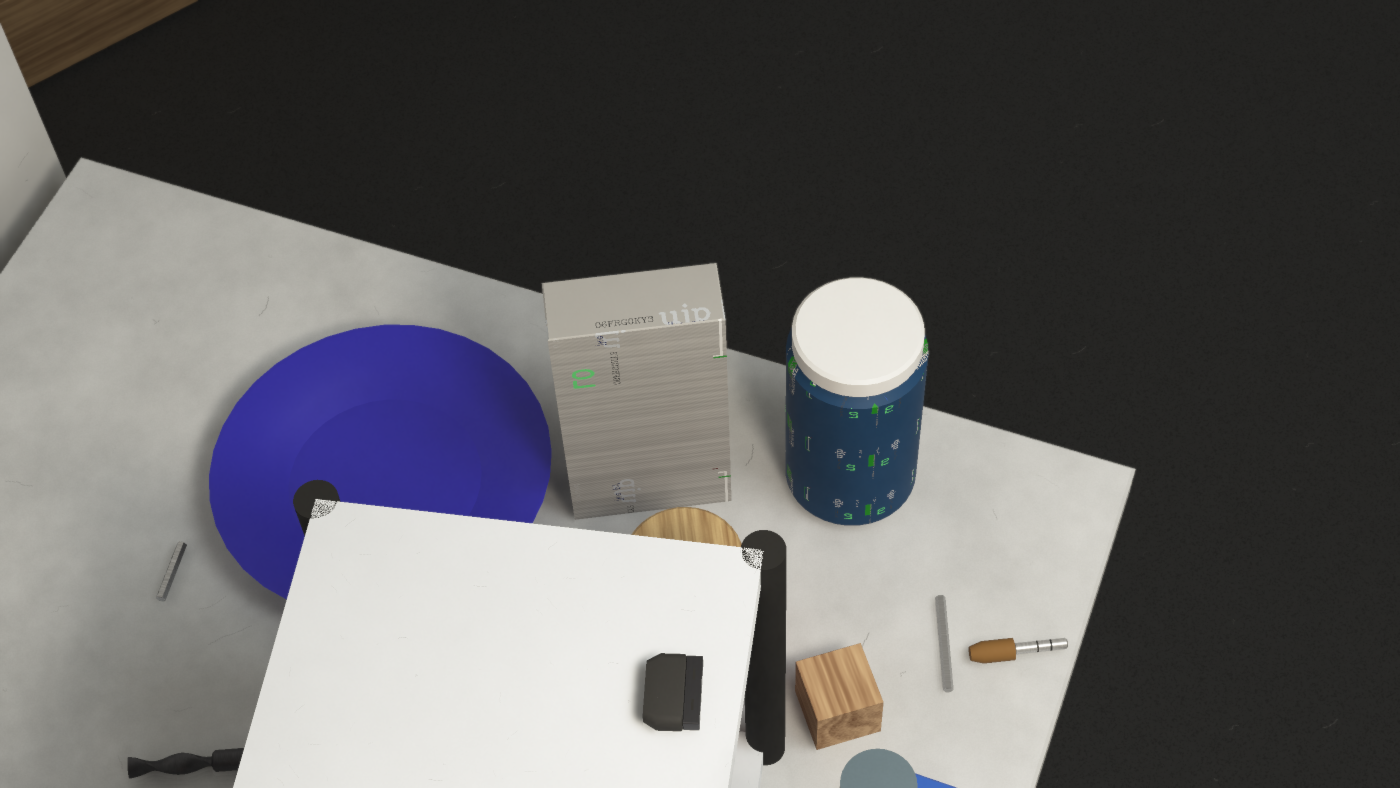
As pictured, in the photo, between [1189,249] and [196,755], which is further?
[1189,249]

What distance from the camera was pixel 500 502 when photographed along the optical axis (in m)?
1.25

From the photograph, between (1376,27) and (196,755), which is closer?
(196,755)

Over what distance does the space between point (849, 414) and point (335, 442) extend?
329 millimetres

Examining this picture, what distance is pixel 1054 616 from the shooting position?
1.21 m

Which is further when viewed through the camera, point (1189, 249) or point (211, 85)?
point (211, 85)

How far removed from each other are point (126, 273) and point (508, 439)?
286 mm

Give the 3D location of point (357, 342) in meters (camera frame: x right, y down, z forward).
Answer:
(-0.208, -0.031, 1.310)

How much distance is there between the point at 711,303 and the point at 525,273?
1.10 meters

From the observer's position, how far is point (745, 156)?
7.470 feet

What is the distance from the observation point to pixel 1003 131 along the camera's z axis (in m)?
2.29

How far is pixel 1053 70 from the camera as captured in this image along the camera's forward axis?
2.33 m

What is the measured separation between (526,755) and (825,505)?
0.34 m

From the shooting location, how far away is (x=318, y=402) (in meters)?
1.30

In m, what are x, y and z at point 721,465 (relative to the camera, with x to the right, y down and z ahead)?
(0.012, 0.041, 1.228)

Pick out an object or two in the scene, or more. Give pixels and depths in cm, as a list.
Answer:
- plug (673, 692): 94.5 cm

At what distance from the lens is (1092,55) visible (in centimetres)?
234.2

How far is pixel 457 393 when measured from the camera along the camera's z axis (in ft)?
4.26
